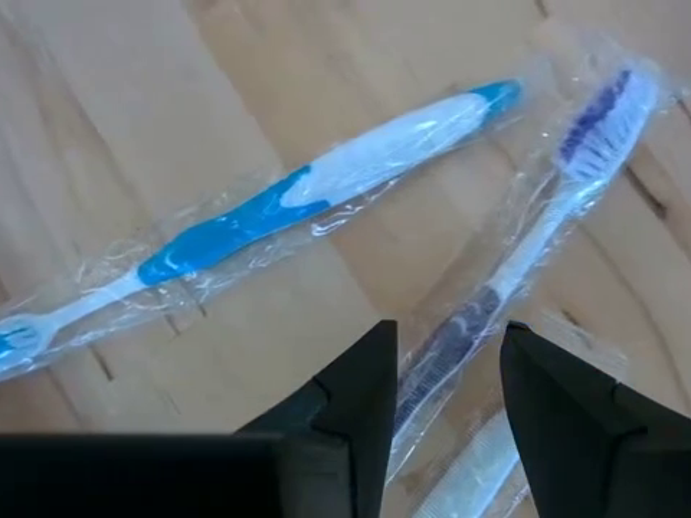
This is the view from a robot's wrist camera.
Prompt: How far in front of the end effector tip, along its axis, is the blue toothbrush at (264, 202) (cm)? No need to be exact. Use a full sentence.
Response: Moving straight along its axis, the tool tip reaches the level of the blue toothbrush at (264, 202) after 3cm.

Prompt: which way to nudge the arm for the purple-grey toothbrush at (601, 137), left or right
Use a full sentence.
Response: Aligning the TCP with the purple-grey toothbrush at (601, 137) requires a shift to the right.

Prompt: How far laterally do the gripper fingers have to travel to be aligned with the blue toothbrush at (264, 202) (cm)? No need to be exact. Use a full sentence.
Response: The TCP must translate sideways to align with the blue toothbrush at (264, 202), by 5cm to the left.

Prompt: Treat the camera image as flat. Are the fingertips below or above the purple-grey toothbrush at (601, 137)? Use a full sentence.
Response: In the camera image, the fingertips are below the purple-grey toothbrush at (601, 137).

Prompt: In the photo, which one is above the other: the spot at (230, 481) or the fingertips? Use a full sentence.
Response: In the photo, the fingertips are above the spot at (230, 481).

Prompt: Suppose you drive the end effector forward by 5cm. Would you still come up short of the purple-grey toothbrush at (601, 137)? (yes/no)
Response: No.

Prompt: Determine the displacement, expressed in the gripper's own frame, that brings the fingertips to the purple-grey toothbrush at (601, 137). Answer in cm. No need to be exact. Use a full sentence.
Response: Using the gripper's own axes, the move from the fingertips to the purple-grey toothbrush at (601, 137) is 4cm to the right, 4cm up and 2cm forward.

